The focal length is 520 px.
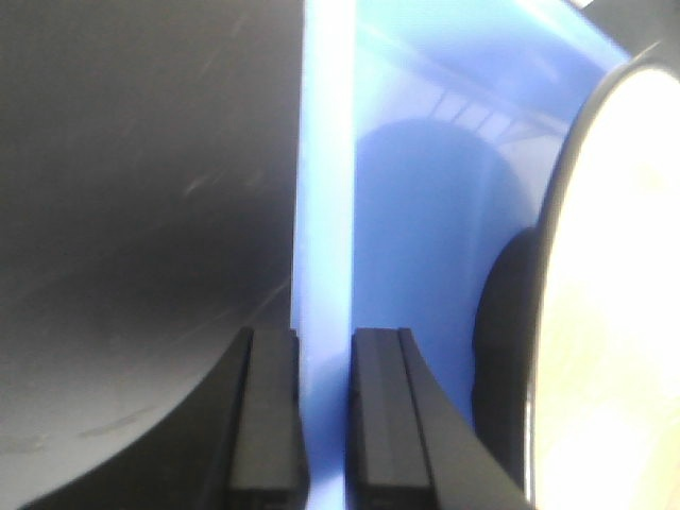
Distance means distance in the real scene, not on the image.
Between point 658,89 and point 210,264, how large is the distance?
0.725 ft

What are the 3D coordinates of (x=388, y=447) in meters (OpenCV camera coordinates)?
(0.009, 0.030, 0.075)

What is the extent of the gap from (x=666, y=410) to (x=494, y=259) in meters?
0.11

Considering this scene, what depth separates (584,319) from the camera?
0.20 metres

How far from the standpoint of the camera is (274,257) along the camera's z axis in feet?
1.04

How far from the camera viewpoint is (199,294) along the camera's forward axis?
287mm

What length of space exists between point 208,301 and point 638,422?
21.2 centimetres

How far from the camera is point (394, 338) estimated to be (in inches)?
4.07

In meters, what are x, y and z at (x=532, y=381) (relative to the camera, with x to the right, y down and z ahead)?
(0.047, 0.034, 0.121)

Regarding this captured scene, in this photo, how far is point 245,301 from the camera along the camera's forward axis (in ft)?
1.02

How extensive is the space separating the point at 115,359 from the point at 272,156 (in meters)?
0.14

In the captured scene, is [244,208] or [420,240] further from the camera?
[244,208]

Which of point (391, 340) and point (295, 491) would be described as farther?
point (391, 340)

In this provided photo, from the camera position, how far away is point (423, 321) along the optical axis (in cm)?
19.8

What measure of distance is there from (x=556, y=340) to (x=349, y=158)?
117 mm

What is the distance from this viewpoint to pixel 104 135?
0.26m

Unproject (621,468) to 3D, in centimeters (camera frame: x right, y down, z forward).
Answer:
(12.0, 9.5, 21.5)

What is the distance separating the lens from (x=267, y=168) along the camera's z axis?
12.54 inches

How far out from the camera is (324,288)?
108 millimetres

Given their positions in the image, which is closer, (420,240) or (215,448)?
(215,448)

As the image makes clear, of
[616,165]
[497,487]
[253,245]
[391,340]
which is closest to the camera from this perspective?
[497,487]

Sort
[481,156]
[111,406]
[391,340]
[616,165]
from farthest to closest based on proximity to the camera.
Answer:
[111,406], [481,156], [616,165], [391,340]

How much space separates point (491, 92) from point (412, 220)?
0.205 ft
